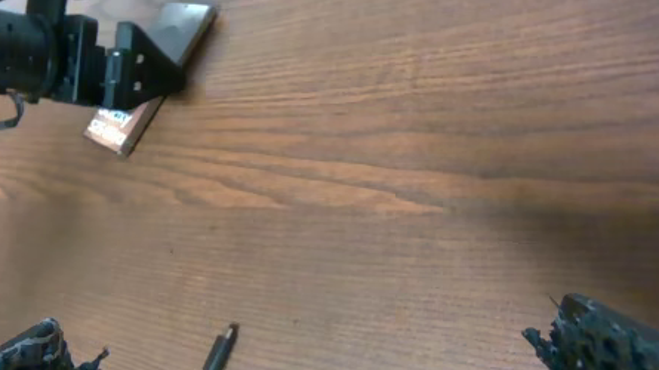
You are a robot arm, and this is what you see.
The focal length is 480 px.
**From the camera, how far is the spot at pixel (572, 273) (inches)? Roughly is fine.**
9 inches

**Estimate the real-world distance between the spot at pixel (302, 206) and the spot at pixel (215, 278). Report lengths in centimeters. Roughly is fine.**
8 centimeters

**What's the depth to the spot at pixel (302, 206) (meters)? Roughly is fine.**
0.31 meters

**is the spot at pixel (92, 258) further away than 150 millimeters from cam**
yes

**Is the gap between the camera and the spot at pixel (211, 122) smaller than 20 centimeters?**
no

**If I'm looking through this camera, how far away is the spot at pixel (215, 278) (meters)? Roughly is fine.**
0.32 meters

